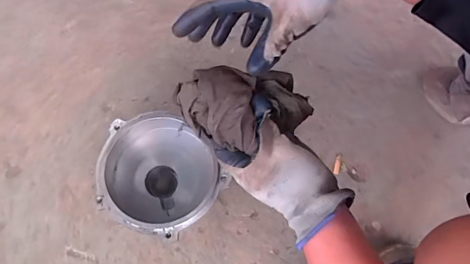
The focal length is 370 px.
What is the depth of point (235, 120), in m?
0.361
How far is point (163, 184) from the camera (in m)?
0.572
